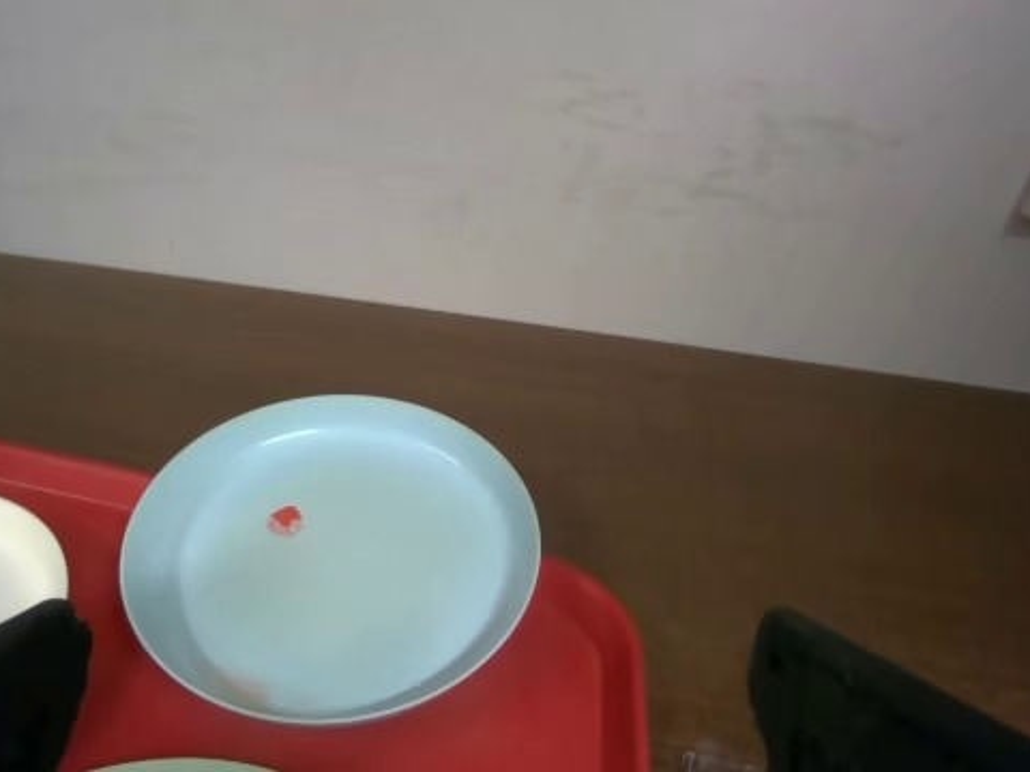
Q: How wide is the white plate seen at (331, 550) from the gripper's point of view?
A: 183 millimeters
Q: Say which is nearer to the lens: the tray or the white plate seen at (331, 550).
A: the tray
Q: how far the tray seen at (541, 715) from the white plate seen at (331, 550)
A: 120 millimeters
